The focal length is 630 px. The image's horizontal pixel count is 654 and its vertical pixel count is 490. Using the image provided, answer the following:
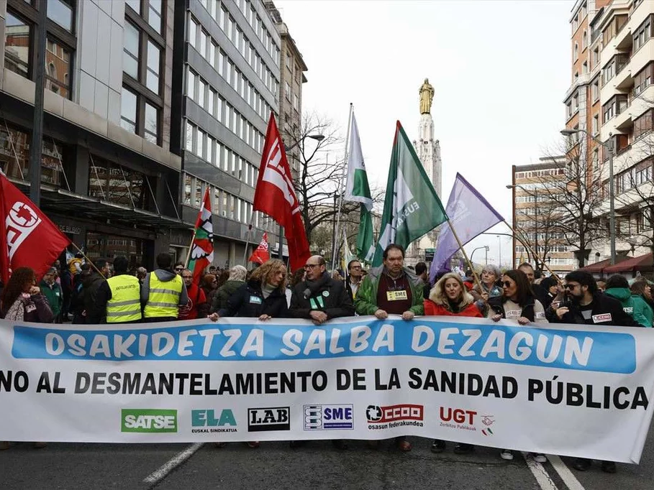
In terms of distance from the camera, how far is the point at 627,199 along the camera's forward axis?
3796 cm

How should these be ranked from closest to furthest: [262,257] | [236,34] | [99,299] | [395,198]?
[99,299] < [395,198] < [262,257] < [236,34]

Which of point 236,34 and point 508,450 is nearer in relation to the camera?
point 508,450

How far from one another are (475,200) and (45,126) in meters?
17.3

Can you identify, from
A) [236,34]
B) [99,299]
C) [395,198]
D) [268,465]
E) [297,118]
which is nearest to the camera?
[268,465]

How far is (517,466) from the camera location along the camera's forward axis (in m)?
5.47

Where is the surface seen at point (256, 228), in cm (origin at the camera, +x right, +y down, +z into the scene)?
(-542, -130, 4805)

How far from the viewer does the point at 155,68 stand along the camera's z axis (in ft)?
97.9

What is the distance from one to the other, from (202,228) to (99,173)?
14.8 metres

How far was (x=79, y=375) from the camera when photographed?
5788mm

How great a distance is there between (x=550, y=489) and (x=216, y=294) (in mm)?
4837

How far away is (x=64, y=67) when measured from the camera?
22.0 metres

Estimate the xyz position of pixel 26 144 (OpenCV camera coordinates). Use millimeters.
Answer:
(-10167, -3401, 21022)

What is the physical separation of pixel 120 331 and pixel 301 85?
6540cm

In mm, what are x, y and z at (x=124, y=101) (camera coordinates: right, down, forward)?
(-8622, -6098, 26446)

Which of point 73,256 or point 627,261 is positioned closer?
point 73,256

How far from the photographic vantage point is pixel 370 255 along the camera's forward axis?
11418mm

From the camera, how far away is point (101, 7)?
2394 centimetres

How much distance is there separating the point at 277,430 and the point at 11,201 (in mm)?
3999

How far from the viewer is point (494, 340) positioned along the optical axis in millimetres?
5831

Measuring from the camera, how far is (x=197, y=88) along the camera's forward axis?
34.2 metres

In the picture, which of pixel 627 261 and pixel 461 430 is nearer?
pixel 461 430

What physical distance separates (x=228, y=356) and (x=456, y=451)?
7.50 feet
